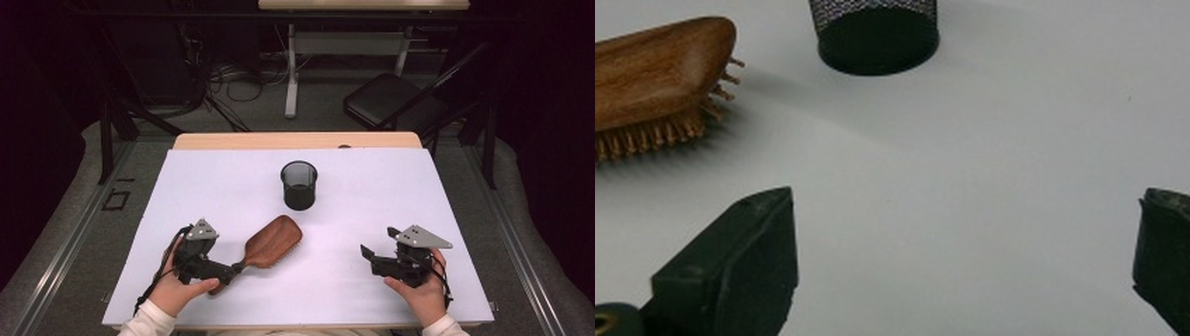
Q: Taking the spot at x=765, y=259 as the closer one, how much farther is the brush at pixel x=606, y=81?
A: 0.284 m B: 0.144 m
A: B
Q: How far from the camera would you say the spot at x=632, y=79 is?
A: 0.058 m B: 0.113 m C: 0.220 m D: 0.429 m
A: C
Q: What's farther from the viewpoint: the spot at x=1140, y=54 or the spot at x=706, y=83?
A: the spot at x=1140, y=54 B: the spot at x=706, y=83
A: A
Q: Say how far the brush at pixel x=606, y=81 is from the spot at x=967, y=197.
A: 0.062 m B: 0.124 m C: 0.176 m D: 0.087 m
A: C
Q: What is the Euclidean distance between the spot at x=1045, y=142 and the spot at x=632, y=79?
A: 0.202 m B: 0.903 m C: 0.548 m D: 0.332 m
A: A
